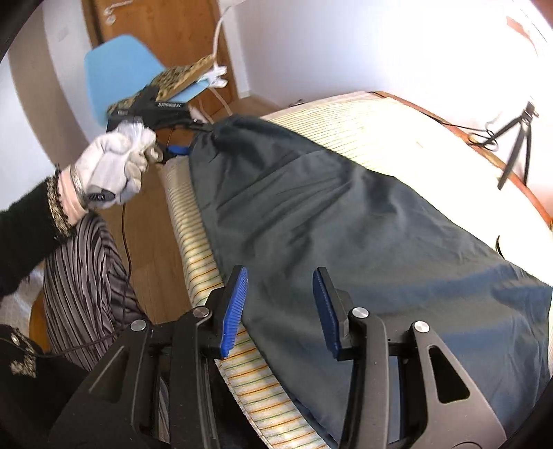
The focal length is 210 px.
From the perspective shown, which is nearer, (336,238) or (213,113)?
(336,238)

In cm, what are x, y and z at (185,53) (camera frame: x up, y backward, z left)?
(110.7, -102.1, 62.1)

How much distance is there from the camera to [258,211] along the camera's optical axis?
0.718ft

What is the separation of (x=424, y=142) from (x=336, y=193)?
24.3 centimetres

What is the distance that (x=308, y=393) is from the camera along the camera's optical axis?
0.357ft

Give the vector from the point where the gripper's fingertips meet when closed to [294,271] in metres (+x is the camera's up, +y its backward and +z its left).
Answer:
(-0.008, -0.043, -0.014)

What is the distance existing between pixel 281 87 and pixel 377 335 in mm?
1280

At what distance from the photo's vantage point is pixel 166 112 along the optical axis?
268mm

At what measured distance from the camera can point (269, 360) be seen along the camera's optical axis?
5.10 inches

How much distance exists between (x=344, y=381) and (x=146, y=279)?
939mm

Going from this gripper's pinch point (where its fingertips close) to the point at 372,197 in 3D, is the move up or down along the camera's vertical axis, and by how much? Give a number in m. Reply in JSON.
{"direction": "up", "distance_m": 0.058}

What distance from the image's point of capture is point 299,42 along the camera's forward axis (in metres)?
0.713

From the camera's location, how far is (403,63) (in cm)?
39.8

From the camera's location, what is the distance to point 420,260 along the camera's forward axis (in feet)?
0.519

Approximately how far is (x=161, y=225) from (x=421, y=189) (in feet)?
3.549

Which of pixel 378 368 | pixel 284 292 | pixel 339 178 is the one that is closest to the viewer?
pixel 378 368

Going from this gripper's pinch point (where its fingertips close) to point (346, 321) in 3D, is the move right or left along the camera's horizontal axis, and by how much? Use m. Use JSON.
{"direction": "right", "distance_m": 0.025}

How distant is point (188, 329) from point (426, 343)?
86 mm

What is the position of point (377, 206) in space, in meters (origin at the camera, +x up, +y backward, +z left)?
(0.012, -0.203, -0.104)

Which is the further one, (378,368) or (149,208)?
(149,208)

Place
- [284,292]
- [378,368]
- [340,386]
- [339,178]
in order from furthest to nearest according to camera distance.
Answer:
[339,178] → [284,292] → [340,386] → [378,368]

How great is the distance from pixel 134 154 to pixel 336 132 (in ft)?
1.083

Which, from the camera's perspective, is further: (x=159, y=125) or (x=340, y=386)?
(x=159, y=125)

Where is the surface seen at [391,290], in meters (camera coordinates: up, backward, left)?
(-0.059, -0.147, -0.092)

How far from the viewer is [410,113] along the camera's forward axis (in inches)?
15.02

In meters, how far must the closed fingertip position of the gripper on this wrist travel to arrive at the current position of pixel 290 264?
0.049

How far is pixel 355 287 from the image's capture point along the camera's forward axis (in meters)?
0.155
